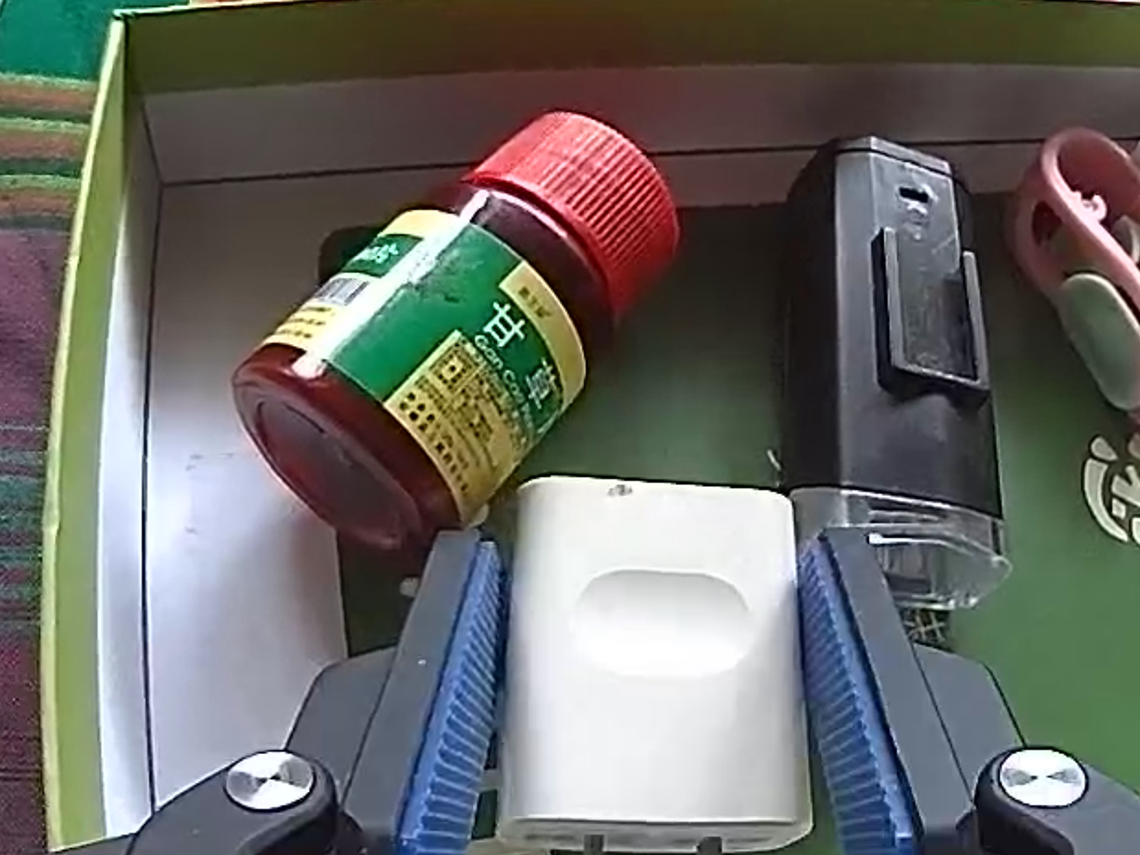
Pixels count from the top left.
When the shallow green-rimmed box @ (87, 347) is dragged toward the photo's centre, which side of it leads, left or right?

Right

A horizontal line sweeps up the photo from the bottom edge. Which of the pink clip or the white plug adapter does it touch first?

The white plug adapter

Suppose a cable pulls the white plug adapter and the pink clip toward the lens at the same speed. Does the white plug adapter arrive first?

Yes

If you average the pixel positions of the red-capped bottle @ (461, 347) and the white plug adapter, is the result to the right or left of the white plug adapter?

Left

To bring the red-capped bottle @ (461, 347) into the middle of the view after focusing on the white plug adapter, should I tell the operator to pan right or left?

Left

Sharing only one half of the picture, right or left, which half would mostly show the pink clip?

Right

